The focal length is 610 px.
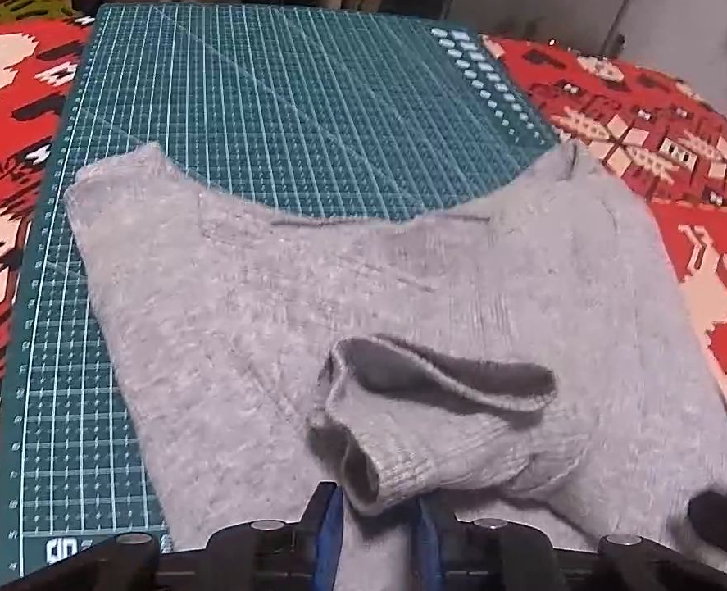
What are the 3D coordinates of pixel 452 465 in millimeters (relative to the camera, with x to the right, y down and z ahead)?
(24, 45, 158)

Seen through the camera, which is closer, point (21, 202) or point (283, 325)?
point (283, 325)

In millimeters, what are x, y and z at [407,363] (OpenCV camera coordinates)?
(13, 19, 175)

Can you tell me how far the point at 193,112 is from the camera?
12.34 inches

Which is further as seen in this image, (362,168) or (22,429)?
(362,168)

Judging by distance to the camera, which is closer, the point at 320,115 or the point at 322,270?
the point at 322,270

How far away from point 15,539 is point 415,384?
13.1 cm

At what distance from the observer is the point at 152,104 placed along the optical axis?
0.313 meters

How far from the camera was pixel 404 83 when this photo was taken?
0.382 metres

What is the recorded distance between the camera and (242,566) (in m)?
0.086

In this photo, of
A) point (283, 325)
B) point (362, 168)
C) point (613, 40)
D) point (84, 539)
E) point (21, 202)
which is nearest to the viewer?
point (84, 539)

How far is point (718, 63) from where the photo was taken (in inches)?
50.41

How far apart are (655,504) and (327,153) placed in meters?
0.225

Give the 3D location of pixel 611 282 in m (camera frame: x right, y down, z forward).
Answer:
(0.107, -0.007, 0.250)

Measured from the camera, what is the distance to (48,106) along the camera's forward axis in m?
0.300

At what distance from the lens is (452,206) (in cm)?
29.9

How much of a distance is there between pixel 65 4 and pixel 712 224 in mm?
1560

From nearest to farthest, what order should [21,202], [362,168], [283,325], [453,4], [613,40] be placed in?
[283,325] < [21,202] < [362,168] < [453,4] < [613,40]

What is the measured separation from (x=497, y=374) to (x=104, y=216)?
15.6 centimetres

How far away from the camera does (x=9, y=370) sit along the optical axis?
0.616 feet

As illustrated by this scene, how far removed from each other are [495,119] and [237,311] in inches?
9.56

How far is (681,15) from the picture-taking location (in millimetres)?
1370

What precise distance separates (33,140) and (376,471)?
0.820ft
